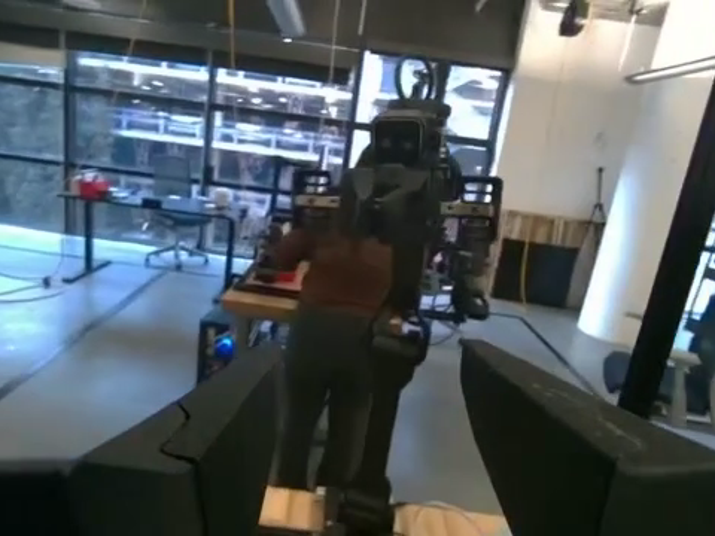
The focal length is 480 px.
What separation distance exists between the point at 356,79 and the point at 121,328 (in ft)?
10.069

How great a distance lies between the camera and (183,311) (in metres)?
3.744

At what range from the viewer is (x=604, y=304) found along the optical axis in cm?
442.2

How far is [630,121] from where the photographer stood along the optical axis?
173.40 inches

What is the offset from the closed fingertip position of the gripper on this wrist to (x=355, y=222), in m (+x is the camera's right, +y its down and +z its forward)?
(-0.007, -0.060, 0.313)

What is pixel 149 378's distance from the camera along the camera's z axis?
275.8cm

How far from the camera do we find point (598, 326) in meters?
4.455

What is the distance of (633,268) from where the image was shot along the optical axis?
4.225 m

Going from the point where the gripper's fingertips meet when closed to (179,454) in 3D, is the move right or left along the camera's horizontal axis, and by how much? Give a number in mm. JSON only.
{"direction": "left", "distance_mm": 26}

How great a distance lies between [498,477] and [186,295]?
4.250 meters

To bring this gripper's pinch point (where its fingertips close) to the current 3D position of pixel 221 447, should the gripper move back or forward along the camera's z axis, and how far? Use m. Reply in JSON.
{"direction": "back", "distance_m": 0.047}

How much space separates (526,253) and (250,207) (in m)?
2.718

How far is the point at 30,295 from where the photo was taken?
360.4 centimetres

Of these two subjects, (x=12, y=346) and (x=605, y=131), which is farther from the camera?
(x=605, y=131)

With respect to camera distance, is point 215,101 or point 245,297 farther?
point 215,101

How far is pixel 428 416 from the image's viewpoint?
9.451 feet

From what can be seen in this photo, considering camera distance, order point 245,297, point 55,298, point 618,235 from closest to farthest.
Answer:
1. point 245,297
2. point 55,298
3. point 618,235

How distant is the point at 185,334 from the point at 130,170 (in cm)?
228.2

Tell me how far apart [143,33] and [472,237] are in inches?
198.59

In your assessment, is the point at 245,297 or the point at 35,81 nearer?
the point at 245,297

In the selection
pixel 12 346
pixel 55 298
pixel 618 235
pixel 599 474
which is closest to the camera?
pixel 599 474

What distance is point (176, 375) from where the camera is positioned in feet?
9.299

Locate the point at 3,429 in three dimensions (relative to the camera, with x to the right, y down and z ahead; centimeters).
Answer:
(-165.6, 75.7, 214.7)

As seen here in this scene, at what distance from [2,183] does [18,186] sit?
0.569ft

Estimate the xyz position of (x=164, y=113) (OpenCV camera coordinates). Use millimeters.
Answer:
(-1897, -1511, 4641)

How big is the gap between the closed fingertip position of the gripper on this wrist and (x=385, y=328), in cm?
61.1

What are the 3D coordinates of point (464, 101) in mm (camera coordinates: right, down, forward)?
(1009, -1586, 4672)
